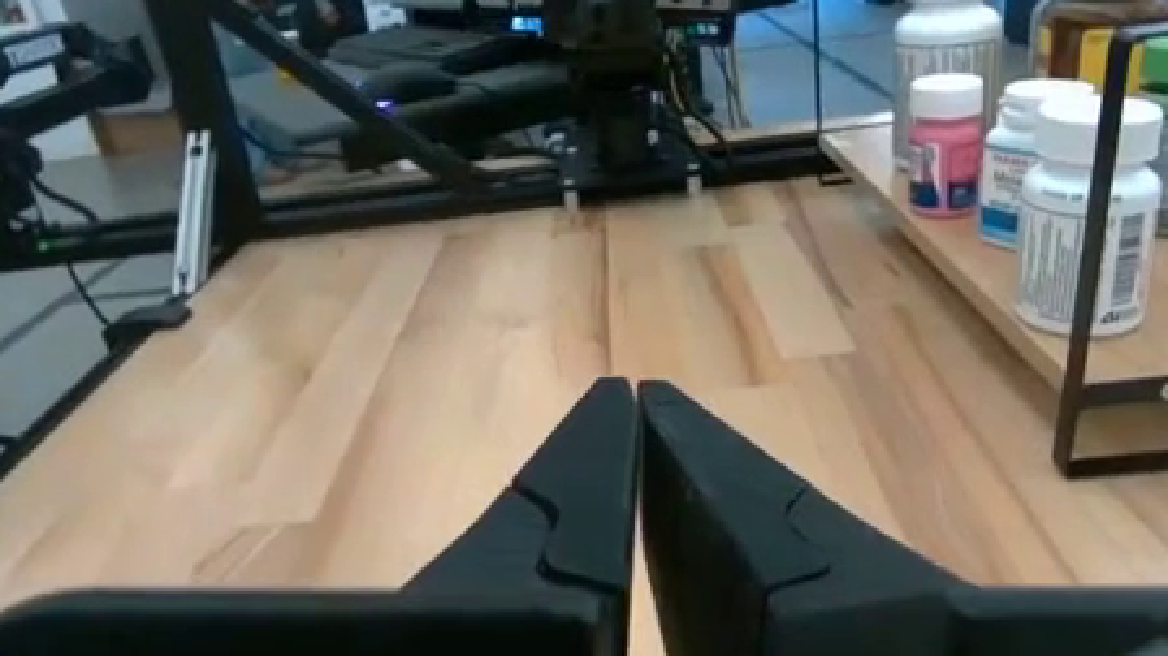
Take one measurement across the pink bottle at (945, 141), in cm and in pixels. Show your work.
Actual span ≈ 8.2 cm
Edges: (945, 74), (945, 217)
Span in pixels = 217 - 74 = 143 px
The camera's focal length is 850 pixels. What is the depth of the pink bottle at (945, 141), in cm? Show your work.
Distance from the camera = focal length · actual span / span in pixels = 850 · 8.2 / 143 = 48.7 cm
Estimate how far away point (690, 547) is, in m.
0.08
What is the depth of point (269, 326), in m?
0.59
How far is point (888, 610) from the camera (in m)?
0.04
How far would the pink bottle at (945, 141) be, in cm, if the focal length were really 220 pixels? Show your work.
Distance from the camera = focal length · actual span / span in pixels = 220 · 8.2 / 143 = 12.6 cm
